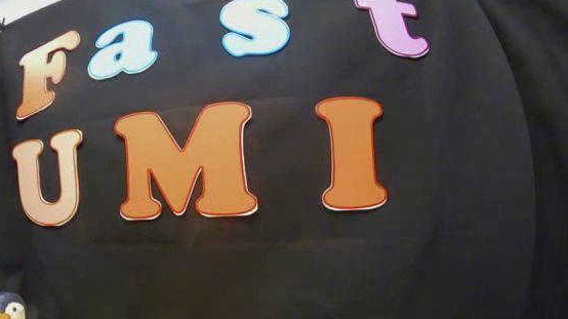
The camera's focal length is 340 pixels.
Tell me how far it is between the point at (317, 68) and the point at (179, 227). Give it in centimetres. Measured in 3D, the distance from the point at (317, 68) to the point at (179, 227) is 57.5 cm.
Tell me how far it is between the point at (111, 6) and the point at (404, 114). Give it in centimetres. Measured in 3D, the distance from the point at (111, 6) to the point at (404, 114) is 94.7 cm.
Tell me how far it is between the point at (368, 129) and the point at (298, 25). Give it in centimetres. Measured in 3D, the distance from the point at (368, 129) to the point at (298, 25) is 37.2 cm.
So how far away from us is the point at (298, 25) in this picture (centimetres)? The point at (298, 25) appears at a camera distance of 85.8 cm.
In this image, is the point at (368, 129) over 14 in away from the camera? Yes
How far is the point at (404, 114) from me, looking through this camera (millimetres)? The point at (404, 114) sits 825 mm from the camera.
